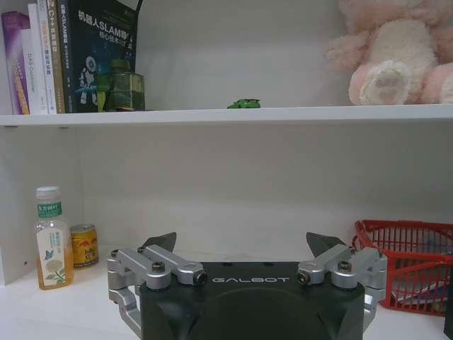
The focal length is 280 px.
length of the drink bottle (inches) ... 8
distance from camera to the drink bottle (inches) ... 21
the small can distance from viewpoint (inches) ... 25
